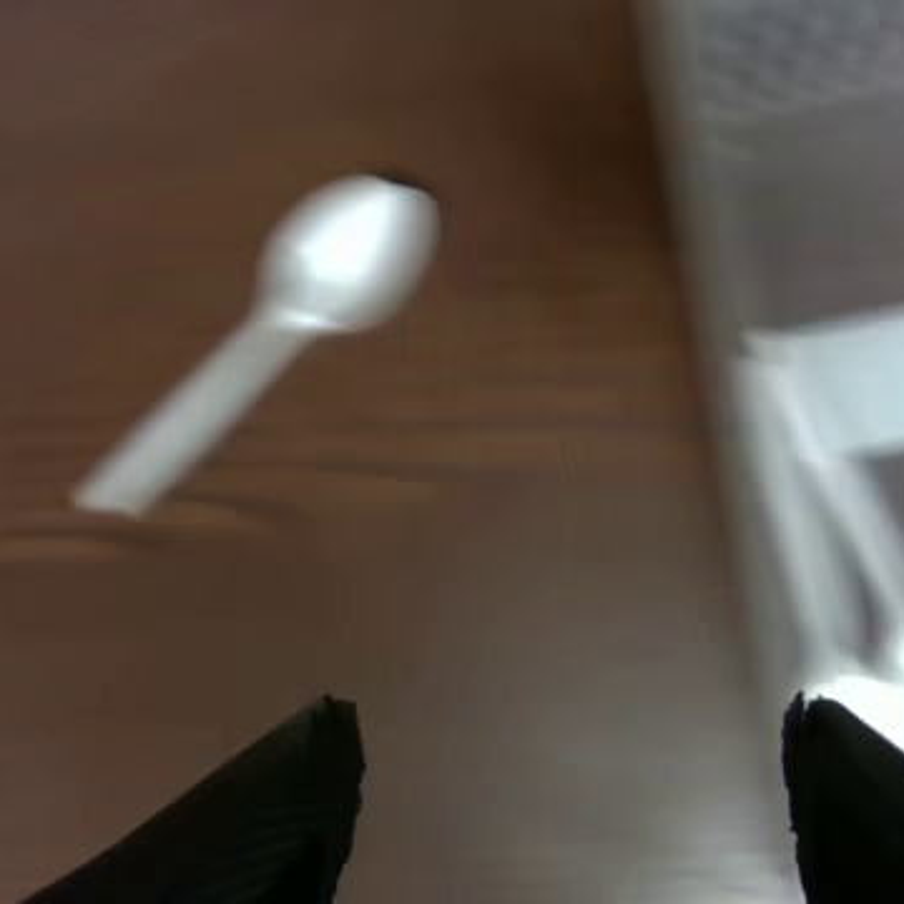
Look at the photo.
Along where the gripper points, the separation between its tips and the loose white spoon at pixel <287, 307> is twenty-two centimetres.
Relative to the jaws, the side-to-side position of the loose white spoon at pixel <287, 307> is ten centimetres to the left.
